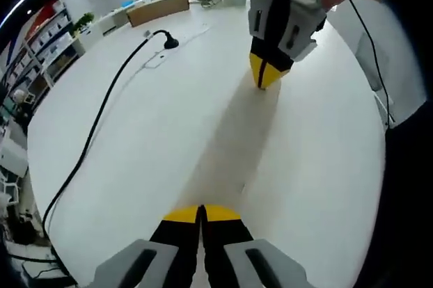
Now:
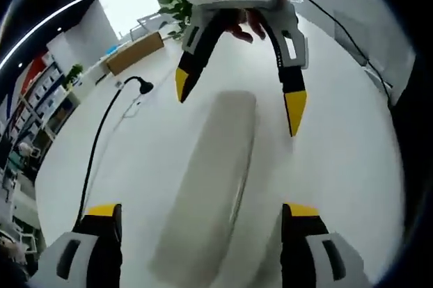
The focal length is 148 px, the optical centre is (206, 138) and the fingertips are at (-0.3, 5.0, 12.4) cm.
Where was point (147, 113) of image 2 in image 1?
[169, 68]
